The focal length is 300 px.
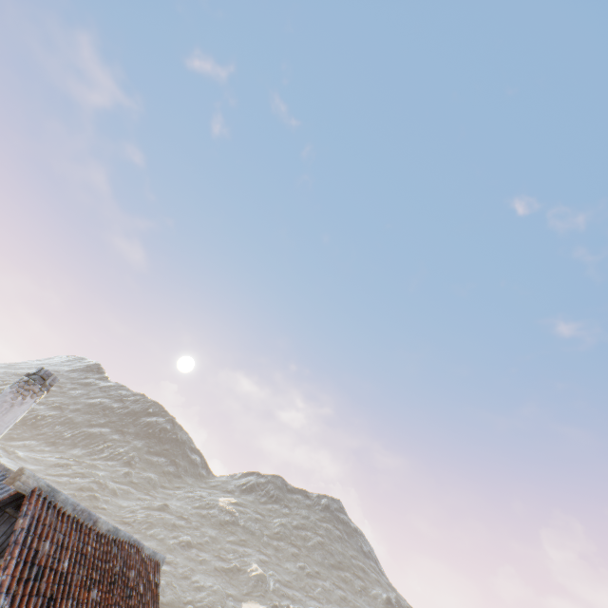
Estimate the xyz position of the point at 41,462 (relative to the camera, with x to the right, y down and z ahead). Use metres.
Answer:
(-53.41, 32.16, 61.81)

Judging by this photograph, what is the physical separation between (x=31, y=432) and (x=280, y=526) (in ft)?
221

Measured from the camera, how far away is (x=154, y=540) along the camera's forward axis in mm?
49812

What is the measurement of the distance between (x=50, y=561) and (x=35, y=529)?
0.87 metres

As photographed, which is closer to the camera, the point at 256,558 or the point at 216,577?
the point at 216,577

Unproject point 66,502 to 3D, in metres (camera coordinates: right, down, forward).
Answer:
(-5.30, 4.43, 6.79)

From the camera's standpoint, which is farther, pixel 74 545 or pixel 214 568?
pixel 214 568

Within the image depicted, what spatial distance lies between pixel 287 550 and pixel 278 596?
22767 millimetres

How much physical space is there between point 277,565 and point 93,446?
2189 inches

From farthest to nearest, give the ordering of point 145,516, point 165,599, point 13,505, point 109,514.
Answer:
point 145,516 > point 109,514 > point 165,599 > point 13,505

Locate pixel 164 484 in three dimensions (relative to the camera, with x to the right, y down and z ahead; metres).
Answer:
(-36.22, 46.86, 79.12)

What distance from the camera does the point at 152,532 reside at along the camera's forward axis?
2025 inches

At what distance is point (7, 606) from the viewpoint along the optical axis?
496cm

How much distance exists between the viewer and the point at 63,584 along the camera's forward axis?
20.6 feet

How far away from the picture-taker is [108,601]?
7566 millimetres

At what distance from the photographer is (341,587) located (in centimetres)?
6594

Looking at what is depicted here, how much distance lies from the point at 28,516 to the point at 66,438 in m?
96.9

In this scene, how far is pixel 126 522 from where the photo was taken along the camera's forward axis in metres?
52.2

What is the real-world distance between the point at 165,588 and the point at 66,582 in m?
44.4

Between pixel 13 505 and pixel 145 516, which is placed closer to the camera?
pixel 13 505

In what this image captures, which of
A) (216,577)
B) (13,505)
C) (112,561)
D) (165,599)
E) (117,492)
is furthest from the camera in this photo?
(117,492)

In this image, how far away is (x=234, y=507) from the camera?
7838 centimetres

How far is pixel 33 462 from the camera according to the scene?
60.4 meters
